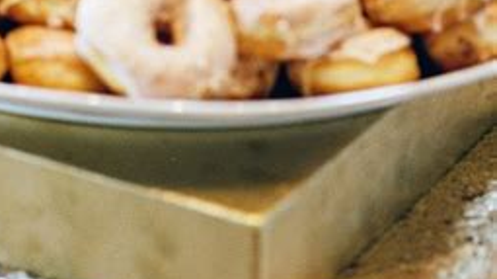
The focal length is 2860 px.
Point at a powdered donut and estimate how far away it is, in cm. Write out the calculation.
Location: (158, 34)
Edges: (76, 14), (236, 55)
Size in the image = √((236 - 76)² + (55 - 14)²) = 165 px
Physical size ≈ 8.6 cm
Depth = focal length · physical size / size in the image = 2860 · 8.6 / 165 = 149.1 cm
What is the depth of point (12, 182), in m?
1.519
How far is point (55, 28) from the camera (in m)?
1.524
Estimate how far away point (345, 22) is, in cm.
150.2
